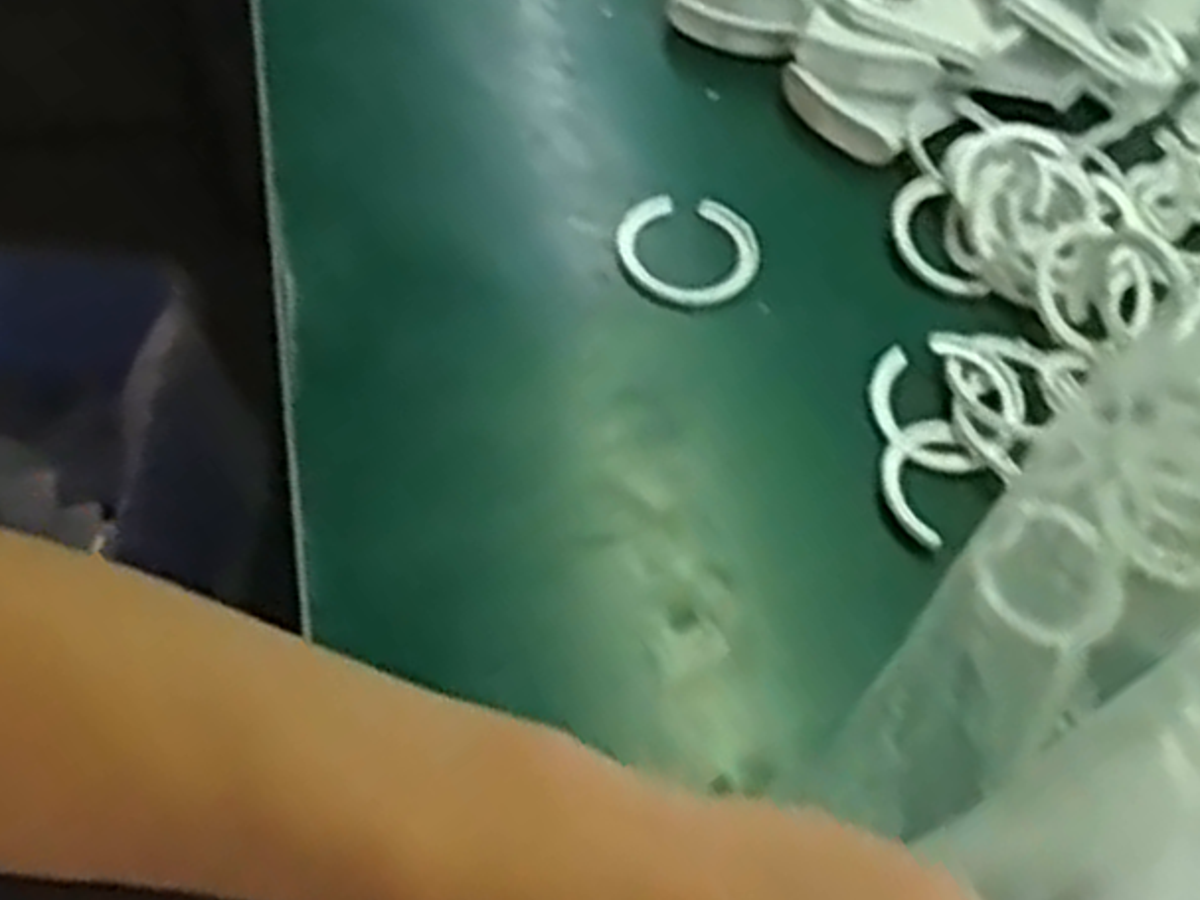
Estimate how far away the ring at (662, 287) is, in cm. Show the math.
Endpoints: (613, 251), (760, 251)
Real span ≈ 5.5 cm
Span in the image = 760 − 613 = 147 px
Focal length ≈ 1510 px
Distance from the camera = focal length × real span / span in the image = 1510 × 5.5 / 147 = 56.5 cm
